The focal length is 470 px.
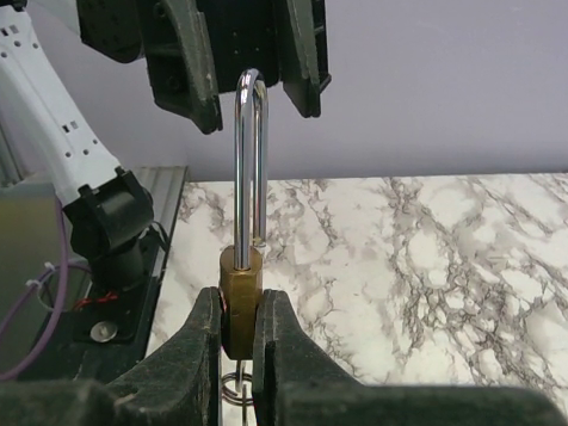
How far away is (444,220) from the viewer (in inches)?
27.64

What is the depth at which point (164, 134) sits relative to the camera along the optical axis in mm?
790

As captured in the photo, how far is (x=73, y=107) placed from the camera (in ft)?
1.588

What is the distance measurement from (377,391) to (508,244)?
0.691m

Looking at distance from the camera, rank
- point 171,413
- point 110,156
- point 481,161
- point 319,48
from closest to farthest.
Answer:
point 171,413
point 319,48
point 110,156
point 481,161

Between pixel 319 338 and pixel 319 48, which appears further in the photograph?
pixel 319 338

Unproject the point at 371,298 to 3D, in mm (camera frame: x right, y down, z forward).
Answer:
(106, 104, 568)

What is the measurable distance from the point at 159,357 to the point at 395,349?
1.504 ft

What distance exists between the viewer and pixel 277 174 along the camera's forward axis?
0.834 metres

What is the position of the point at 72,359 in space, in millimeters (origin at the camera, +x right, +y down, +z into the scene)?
(-227, 157, 486)

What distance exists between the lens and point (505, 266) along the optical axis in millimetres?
616

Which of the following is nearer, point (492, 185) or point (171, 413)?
point (171, 413)

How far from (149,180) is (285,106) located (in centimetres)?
25.8

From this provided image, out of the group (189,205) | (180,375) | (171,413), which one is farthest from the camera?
(189,205)

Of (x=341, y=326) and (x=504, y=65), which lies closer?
(x=341, y=326)

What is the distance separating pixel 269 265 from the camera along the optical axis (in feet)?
2.028

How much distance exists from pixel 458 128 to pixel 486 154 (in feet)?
0.253

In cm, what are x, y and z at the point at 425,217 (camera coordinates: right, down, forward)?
(21.0, 0.8, 70.5)

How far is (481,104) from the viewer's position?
0.771 m

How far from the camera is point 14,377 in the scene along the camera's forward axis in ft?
1.522

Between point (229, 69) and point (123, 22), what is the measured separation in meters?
0.133

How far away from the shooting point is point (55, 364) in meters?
0.479

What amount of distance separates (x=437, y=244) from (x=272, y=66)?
493mm
